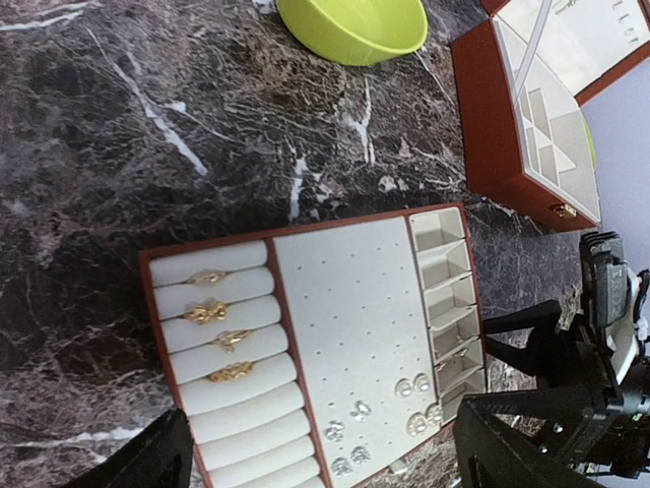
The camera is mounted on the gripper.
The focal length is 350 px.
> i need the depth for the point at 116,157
About 15.0 centimetres
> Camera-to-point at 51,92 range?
About 13.3 centimetres
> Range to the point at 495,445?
About 6.7 centimetres
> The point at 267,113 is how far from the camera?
About 19.6 centimetres
